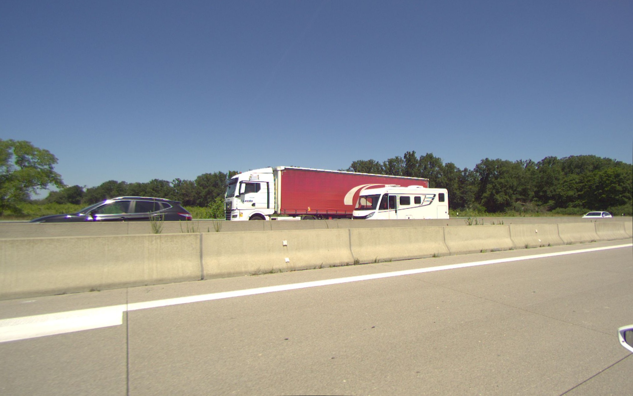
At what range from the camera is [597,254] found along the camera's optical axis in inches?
385

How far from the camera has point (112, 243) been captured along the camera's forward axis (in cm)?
550

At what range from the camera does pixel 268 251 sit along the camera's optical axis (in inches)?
272

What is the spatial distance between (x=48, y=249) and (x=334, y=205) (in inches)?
723

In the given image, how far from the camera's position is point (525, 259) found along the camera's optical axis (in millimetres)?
8655

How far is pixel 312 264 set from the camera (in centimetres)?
721

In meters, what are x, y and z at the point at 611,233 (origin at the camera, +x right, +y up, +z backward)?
(14.39, -1.55, -15.96)

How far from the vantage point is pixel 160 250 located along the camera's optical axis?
5.84 metres

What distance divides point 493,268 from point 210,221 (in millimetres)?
6961

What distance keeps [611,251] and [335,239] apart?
31.3 feet

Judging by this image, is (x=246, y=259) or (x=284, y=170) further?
(x=284, y=170)

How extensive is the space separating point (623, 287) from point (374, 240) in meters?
4.84

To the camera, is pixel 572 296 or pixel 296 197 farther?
pixel 296 197

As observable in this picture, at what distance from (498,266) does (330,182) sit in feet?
51.1

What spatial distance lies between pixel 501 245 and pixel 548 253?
4.82 ft

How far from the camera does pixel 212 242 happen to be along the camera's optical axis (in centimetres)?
631

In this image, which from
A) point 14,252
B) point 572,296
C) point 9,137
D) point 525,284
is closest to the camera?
point 14,252

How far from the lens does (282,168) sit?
21199 mm

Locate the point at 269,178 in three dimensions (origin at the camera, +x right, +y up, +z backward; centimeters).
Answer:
(-308, 131, -2037)

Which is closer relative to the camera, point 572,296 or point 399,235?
point 572,296

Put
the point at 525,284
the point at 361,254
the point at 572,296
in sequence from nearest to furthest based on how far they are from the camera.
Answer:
1. the point at 572,296
2. the point at 525,284
3. the point at 361,254

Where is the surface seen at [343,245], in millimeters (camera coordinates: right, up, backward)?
(590, -1060, -7891)

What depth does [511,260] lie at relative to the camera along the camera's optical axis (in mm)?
8438
